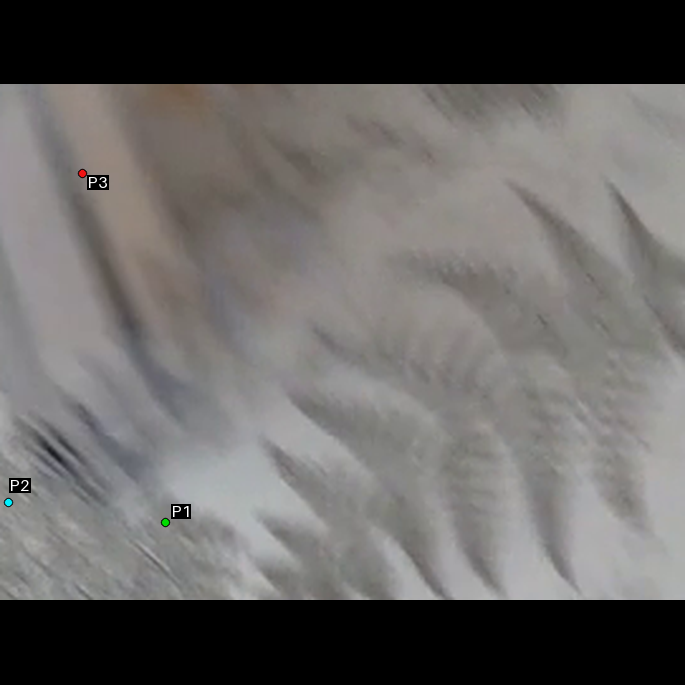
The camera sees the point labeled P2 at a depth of thirty centimetres.
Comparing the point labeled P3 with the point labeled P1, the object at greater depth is the point labeled P1.
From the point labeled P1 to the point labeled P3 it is eleven centimetres.
